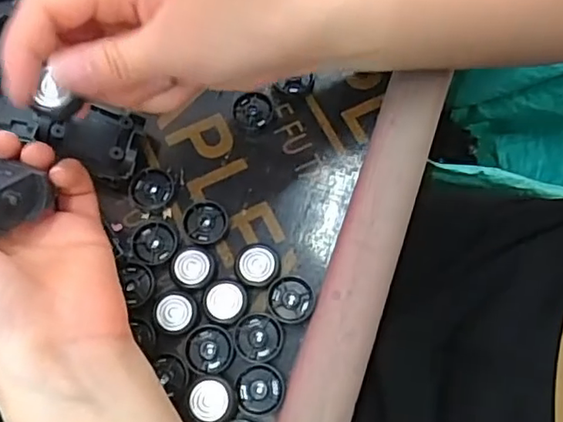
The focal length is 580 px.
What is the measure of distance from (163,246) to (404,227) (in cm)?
12.8

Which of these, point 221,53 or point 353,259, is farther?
point 353,259

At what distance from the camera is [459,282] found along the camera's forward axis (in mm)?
410

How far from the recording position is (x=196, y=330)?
29.1cm

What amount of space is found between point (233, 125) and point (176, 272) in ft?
0.31

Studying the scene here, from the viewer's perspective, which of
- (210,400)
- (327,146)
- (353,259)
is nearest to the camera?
(210,400)

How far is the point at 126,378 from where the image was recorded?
226 millimetres

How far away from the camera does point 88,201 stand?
280mm

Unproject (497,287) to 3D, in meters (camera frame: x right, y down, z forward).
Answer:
(0.149, 0.053, 0.401)

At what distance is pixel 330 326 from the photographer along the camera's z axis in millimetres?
287

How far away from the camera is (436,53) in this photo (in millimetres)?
309

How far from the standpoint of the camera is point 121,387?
22.2cm

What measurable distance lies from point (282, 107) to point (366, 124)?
50mm

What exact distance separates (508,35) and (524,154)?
593 millimetres

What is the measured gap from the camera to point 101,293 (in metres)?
0.24

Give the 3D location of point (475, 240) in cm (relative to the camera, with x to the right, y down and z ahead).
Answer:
(14.4, 2.2, 43.1)

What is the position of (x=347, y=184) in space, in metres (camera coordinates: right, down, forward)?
(0.037, -0.015, 0.324)

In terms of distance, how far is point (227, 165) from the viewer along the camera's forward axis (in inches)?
13.00

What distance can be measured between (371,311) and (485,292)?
0.15 meters

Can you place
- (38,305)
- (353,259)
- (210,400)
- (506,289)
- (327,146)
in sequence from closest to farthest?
(38,305) → (210,400) → (353,259) → (327,146) → (506,289)

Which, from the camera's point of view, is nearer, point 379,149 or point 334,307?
point 334,307

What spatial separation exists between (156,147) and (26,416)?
170mm
